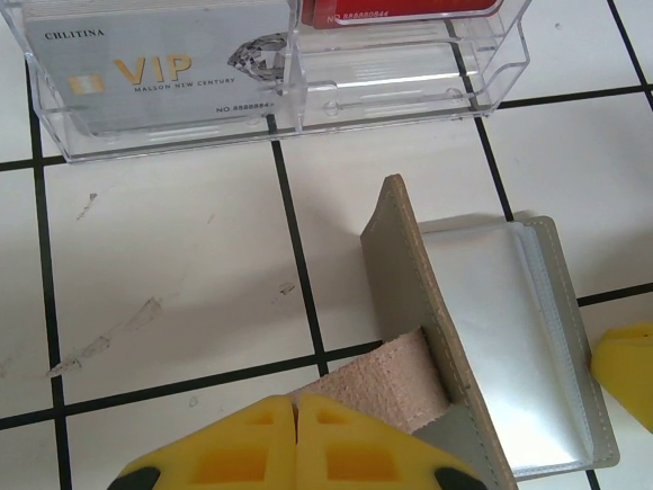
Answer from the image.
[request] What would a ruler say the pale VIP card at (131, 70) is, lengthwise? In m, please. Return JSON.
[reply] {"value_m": 0.084}
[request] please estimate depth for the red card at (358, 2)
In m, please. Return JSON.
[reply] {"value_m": 0.175}
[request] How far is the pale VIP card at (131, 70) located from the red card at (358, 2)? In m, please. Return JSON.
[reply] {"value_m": 0.092}
